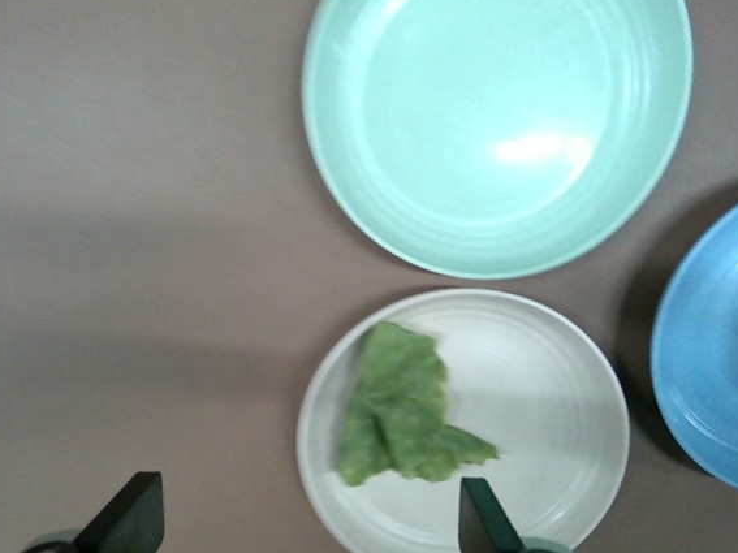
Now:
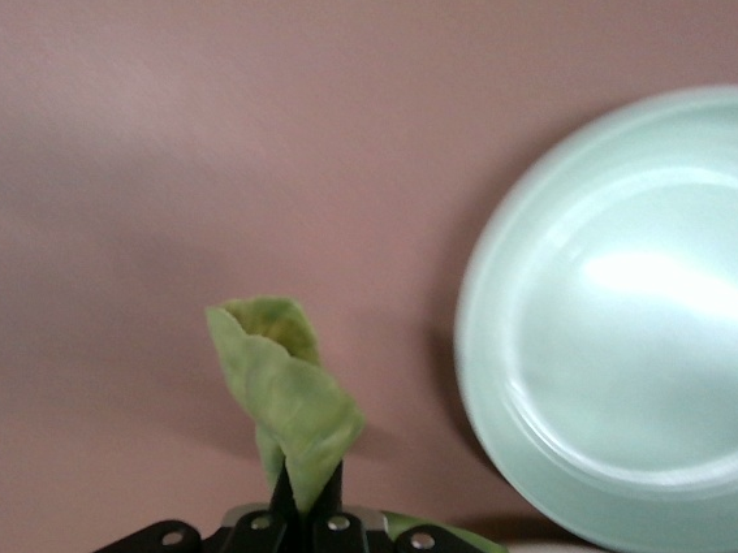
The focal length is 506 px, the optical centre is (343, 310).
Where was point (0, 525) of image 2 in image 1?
[3, 397]
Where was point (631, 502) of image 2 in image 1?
[485, 244]
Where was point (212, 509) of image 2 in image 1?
[165, 340]
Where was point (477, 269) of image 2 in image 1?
[306, 71]
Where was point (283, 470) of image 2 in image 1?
on the gripper
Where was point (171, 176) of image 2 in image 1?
[65, 66]
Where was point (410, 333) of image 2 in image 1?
[282, 150]
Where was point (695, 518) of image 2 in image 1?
[535, 243]
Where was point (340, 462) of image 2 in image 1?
on the gripper
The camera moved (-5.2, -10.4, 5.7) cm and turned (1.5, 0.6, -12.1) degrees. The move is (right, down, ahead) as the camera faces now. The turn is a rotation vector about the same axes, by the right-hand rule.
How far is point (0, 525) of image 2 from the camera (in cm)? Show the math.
In image 1: (3, 397)
Lens distortion: small
With the camera's turn undone = (3, 397) rotated by (-1.5, -0.6, 12.1) degrees = (-18, 337)
Disparity in y = 337 - 525 = -188 px
Pixels from centre = 337 - 310 = 27 px
Depth = (focal length × move down - pixels from centre × move ahead) / disparity = (506 × (-10.4) - 27 × 5.7) / (-188) = (-5262.4 - 153.9) / (-188) = -5416.3 / (-188) = 28.8 cm
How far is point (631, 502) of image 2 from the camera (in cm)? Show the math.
In image 1: (485, 244)
Lens distortion: small
With the camera's turn undone = (485, 244) rotated by (-1.5, -0.6, 12.1) degrees = (488, 288)
Disparity in y = 288 - 502 = -214 px
Pixels from centre = 288 - 310 = -22 px
Depth = (focal length × move down - pixels from centre × move ahead) / disparity = (506 × (-10.4) - (-22) × 5.7) / (-214) = (-5262.4 - (-125.4)) / (-214) = -5137 / (-214) = 24.0 cm
